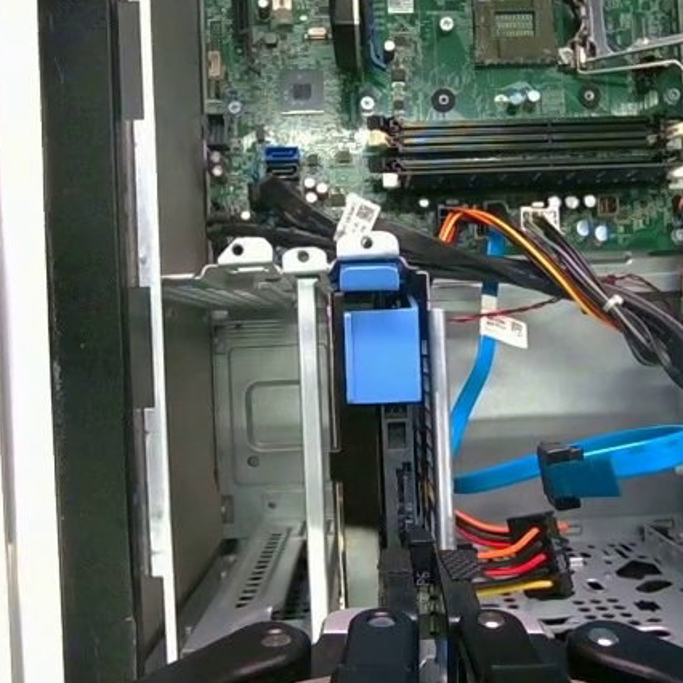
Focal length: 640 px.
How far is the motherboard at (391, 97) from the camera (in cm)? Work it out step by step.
Real span ≈ 24.3 cm
Edges: (207, 97), (682, 97)
Span in the image = 682 - 207 = 475 px
Depth = focal length * real span / span in the image = 640 * 24.3 / 475 = 32.7 cm
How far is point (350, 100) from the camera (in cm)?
32.2
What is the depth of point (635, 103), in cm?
32.8
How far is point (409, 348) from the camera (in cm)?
18.0
